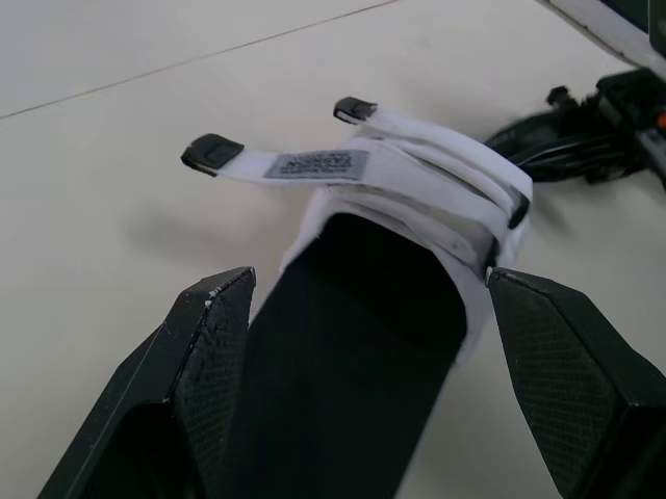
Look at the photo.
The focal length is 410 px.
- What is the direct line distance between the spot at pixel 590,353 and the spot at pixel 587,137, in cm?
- 21.0 cm
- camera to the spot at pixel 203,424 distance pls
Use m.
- 0.067 m
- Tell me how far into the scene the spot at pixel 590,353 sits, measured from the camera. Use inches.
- 2.5 in
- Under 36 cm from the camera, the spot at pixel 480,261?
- yep
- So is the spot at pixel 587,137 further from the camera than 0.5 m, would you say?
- nope
